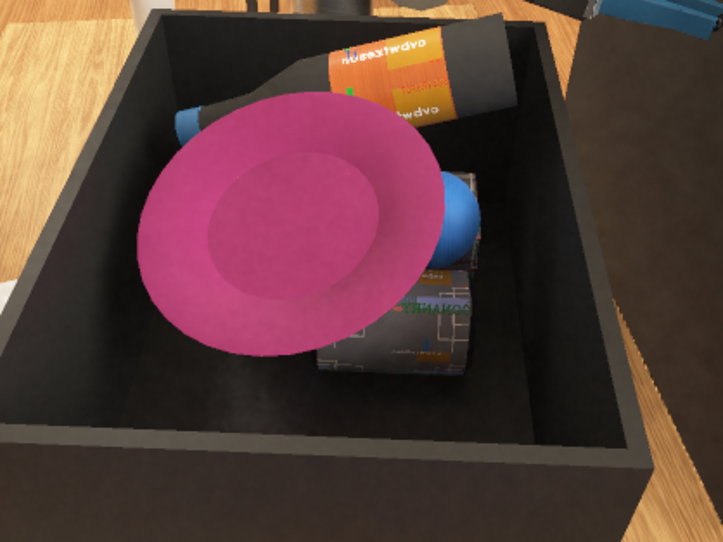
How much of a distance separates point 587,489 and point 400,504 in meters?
0.082

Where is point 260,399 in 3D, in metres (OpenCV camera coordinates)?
(-0.071, 0.090, 0.573)

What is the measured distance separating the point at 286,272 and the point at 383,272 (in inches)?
2.36

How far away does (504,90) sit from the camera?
0.526 m

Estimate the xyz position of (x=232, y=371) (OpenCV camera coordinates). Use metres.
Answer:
(-0.093, 0.072, 0.591)

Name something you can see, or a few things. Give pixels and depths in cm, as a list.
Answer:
- bottle (396, 77): 52.9 cm
- plate (291, 224): 50.0 cm

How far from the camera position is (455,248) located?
54.1cm

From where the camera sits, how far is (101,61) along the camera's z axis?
3.025 feet

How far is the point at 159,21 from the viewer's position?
628mm

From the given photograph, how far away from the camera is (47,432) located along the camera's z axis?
34.8 centimetres

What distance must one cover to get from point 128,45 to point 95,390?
1.833 ft

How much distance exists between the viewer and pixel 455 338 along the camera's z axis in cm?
54.1

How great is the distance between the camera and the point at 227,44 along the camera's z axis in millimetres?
645

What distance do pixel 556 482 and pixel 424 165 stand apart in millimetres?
215

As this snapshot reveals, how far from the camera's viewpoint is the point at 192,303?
18.65 inches
